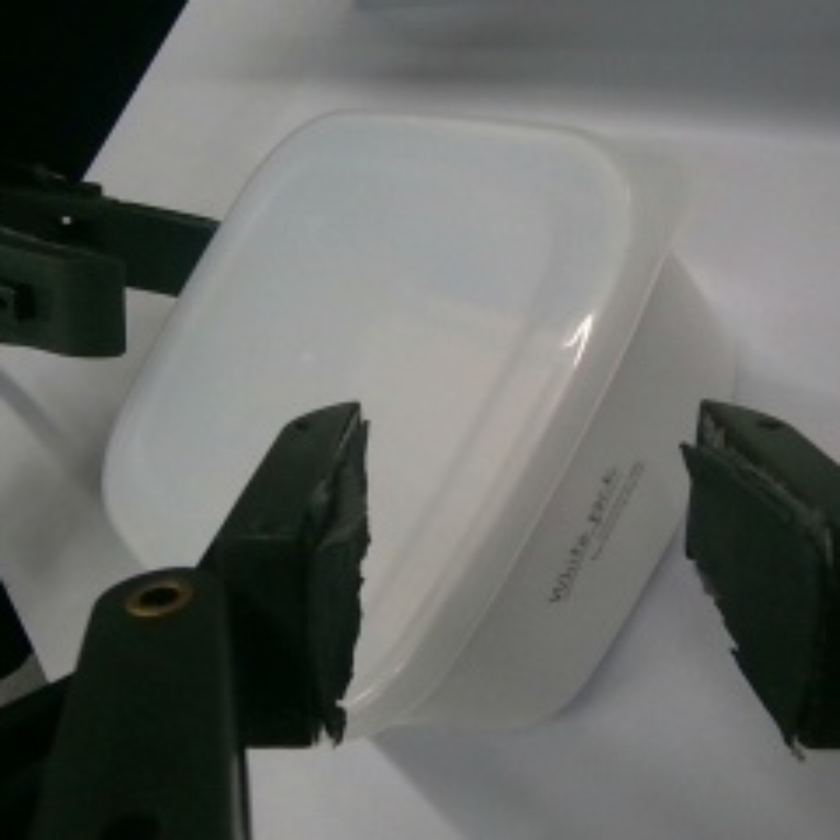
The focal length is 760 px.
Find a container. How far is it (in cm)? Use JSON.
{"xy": [442, 281], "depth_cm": 13.7}
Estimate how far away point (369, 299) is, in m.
0.148
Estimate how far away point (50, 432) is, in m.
0.363
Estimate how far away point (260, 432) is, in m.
0.155
